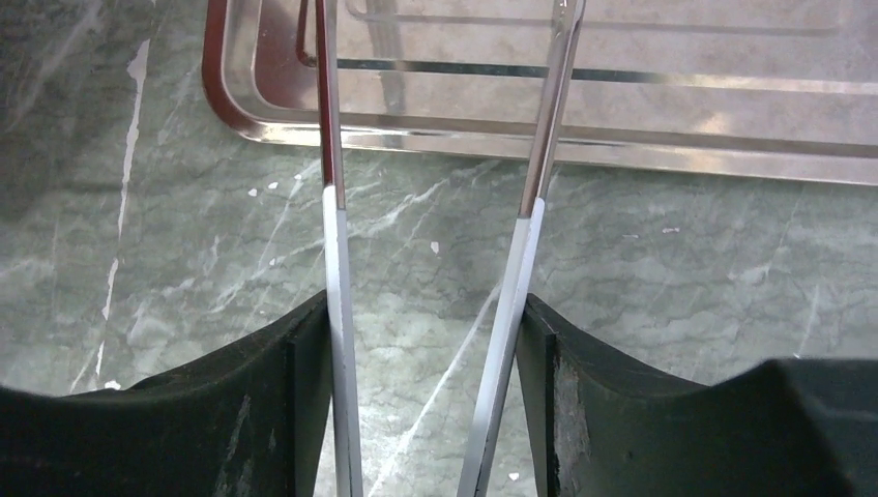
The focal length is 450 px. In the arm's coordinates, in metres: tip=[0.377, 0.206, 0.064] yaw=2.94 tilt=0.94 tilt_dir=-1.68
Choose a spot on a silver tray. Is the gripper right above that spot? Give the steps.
Silver tray: at (724, 87)
Going straight down, the gripper lands at: (450, 295)
Gap right in the picture ~ 0.119 m
Gap up in the picture ~ 0.091 m
Picture right, in the arm's axes = (cos(yaw), sin(yaw)) = (cos(2.94), sin(2.94)) = (-0.980, 0.200)
Picture up, in the arm's axes = (-sin(yaw), cos(yaw)) = (-0.200, -0.980)
Move = gap right * picture right + gap up * picture up = 0.119 * (-0.980, 0.200) + 0.091 * (-0.200, -0.980) = (-0.135, -0.065) m
Target = tip + move = (0.377, 0.206) + (-0.135, -0.065) = (0.242, 0.141) m
Distance to move = sqrt((-0.135)**2 + (-0.065)**2) = 0.150 m
Lined up (within 0.02 m)? 0.150 >= 0.02, so no
